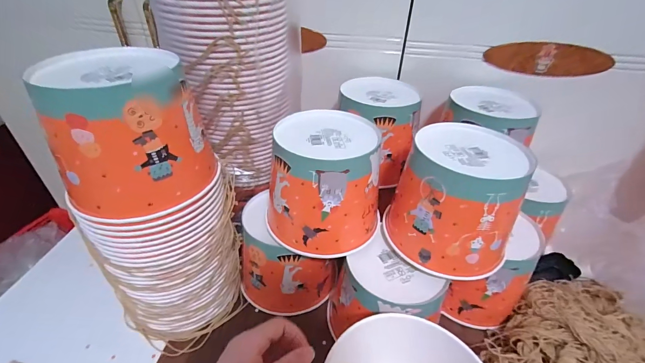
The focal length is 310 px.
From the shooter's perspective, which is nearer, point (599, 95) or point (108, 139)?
point (108, 139)

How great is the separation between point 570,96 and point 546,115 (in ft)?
0.156

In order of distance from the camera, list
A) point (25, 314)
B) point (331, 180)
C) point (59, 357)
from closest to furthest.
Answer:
point (331, 180) < point (59, 357) < point (25, 314)

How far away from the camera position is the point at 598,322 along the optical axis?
42.7 cm

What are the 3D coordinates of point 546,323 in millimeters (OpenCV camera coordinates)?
(301, 191, 418)

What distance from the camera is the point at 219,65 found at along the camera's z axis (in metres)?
0.398

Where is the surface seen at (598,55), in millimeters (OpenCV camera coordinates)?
(442, -201, 497)

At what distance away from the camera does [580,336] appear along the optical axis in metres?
0.394

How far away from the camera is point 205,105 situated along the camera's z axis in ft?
1.426

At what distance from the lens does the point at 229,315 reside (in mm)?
471

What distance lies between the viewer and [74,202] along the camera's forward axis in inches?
12.89

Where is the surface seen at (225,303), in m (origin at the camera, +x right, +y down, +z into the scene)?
(-0.148, 0.187, 0.475)

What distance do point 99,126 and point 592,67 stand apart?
69.5 cm

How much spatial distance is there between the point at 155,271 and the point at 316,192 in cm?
21.6

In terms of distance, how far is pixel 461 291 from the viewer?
1.496 feet

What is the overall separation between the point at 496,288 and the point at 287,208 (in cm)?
31.0

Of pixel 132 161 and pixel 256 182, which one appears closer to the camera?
pixel 132 161

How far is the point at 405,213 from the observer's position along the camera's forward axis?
0.383 metres

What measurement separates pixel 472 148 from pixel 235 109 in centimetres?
31.4

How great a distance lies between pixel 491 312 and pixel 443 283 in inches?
5.33

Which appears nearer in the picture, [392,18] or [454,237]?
[454,237]

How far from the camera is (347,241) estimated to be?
0.393 metres

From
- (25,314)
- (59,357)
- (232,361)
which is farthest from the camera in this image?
(25,314)
